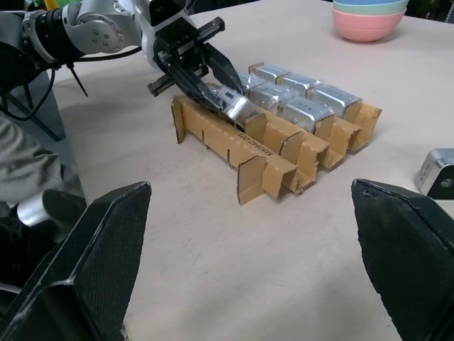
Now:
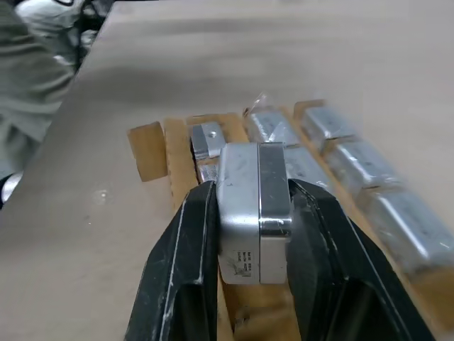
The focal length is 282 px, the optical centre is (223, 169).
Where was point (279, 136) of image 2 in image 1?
[253, 81]
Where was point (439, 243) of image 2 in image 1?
[346, 96]
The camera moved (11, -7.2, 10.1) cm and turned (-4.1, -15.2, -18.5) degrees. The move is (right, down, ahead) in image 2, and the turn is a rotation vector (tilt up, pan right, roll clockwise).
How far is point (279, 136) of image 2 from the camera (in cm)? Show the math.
In image 1: (253, 81)
Lens distortion: small
Corrected for the turn = (253, 81) rotated by (4.1, 15.2, 18.5) degrees = (367, 79)
Parallax in x = 367 - 279 = 88 px
Pixels from centre = 367 - 223 = 144 px
Depth = (focal length · move right - pixels from centre · move ahead) / parallax = (282 · 11 - 144 · 10.1) / 88 = (3102 - 1454.4) / 88 = 1647.6 / 88 = 18.7 cm
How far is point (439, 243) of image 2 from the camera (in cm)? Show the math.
In image 1: (346, 96)
Lens distortion: small
Corrected for the turn = (346, 96) rotated by (4.1, 15.2, 18.5) degrees = (478, 124)
Parallax in y = 124 - 243 = -119 px
Pixels from centre = 124 - 169 = -45 px
Depth = (focal length · move down - pixels from centre · move ahead) / parallax = (282 · (-7.2) - (-45) · 10.1) / (-119) = (-2030.4 - (-454.5)) / (-119) = -1575.9 / (-119) = 13.2 cm
